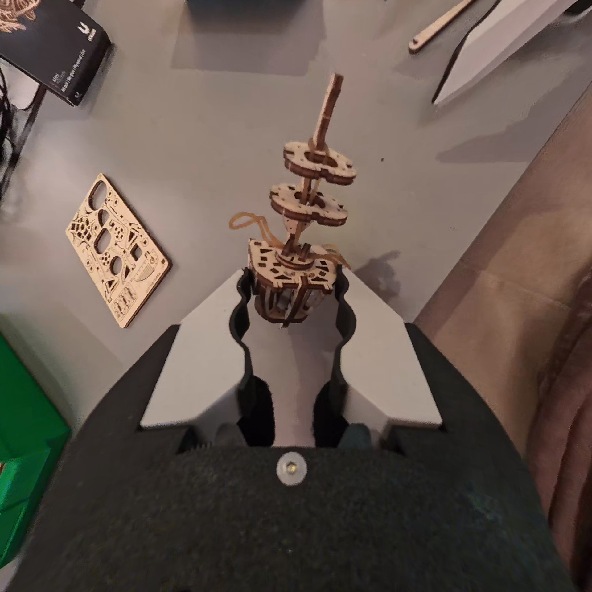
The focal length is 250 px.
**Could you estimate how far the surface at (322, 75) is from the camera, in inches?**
7.9

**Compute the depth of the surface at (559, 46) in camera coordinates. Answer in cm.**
14.4

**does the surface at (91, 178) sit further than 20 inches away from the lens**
No

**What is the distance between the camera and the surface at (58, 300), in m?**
0.309

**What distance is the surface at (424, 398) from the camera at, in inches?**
2.6

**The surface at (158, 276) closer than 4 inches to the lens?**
No

